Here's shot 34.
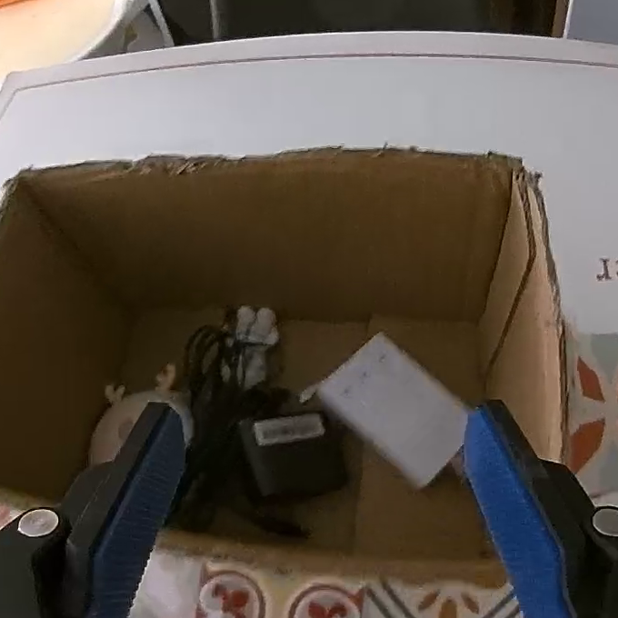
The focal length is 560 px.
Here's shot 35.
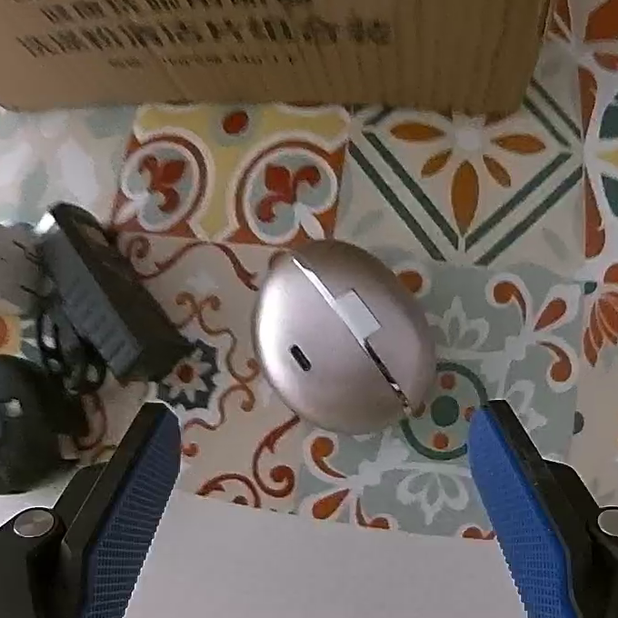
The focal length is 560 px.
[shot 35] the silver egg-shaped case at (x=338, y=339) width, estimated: 5.1 cm
